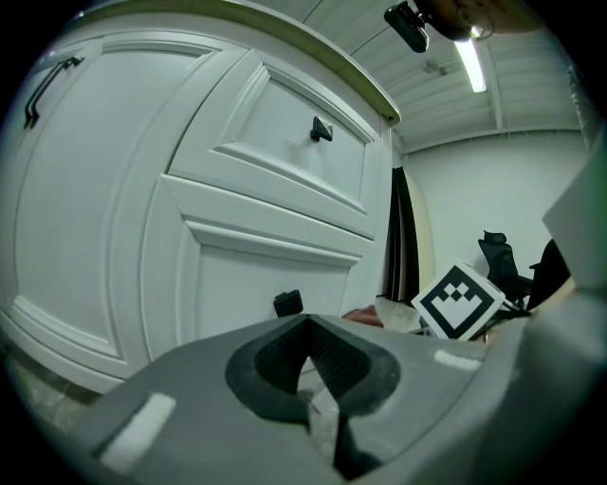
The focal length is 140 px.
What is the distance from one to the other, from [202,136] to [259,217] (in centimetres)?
9.9

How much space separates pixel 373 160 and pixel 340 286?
0.784ft

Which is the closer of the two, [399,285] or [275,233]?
[275,233]

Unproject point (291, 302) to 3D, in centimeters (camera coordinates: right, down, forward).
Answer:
(-1.4, 6.5, 14.8)

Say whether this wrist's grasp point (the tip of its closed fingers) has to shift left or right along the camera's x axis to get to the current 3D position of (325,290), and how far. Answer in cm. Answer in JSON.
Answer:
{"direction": "right", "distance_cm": 2.2}

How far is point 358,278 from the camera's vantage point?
224 millimetres

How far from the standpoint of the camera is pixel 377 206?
0.807 ft

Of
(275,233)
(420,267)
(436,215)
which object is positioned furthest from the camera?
(436,215)

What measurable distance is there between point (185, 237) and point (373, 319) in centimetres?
24.8

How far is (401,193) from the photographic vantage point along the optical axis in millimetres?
1611

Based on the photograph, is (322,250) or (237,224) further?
(322,250)

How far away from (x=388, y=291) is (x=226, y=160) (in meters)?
1.950

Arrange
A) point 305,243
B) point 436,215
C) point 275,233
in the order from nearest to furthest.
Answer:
point 275,233
point 305,243
point 436,215

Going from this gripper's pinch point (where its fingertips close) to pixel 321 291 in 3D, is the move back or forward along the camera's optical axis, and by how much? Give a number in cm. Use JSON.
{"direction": "forward", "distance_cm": 7.9}

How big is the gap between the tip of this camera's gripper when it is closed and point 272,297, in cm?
6.1

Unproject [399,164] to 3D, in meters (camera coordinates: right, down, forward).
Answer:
(1.837, -1.517, 2.256)

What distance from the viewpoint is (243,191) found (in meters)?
0.127

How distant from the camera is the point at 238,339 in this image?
6.6cm

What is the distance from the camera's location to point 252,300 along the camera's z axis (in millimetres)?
141

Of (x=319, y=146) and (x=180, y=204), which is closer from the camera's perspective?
(x=180, y=204)

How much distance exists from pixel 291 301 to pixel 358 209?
168mm

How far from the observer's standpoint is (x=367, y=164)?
22.9 centimetres

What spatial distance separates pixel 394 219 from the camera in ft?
5.464

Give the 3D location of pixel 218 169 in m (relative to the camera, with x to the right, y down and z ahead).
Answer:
(-0.080, -0.069, 0.113)

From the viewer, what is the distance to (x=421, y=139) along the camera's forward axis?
6.287ft

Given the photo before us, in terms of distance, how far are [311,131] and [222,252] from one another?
18.8 cm

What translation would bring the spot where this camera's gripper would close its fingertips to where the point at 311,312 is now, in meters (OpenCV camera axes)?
(0.002, 0.041, 0.072)
